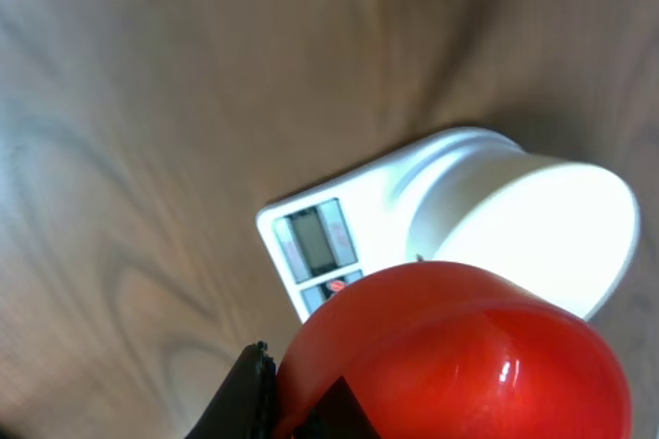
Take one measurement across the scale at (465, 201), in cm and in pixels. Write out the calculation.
Physical span ≈ 26.2 cm
Edge pixels: (257, 225), (637, 221)
Span in pixels = √((637 - 257)² + (225 - 221)²) = 380 px
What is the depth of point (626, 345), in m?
0.58
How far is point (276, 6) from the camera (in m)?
0.27
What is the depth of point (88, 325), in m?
0.34
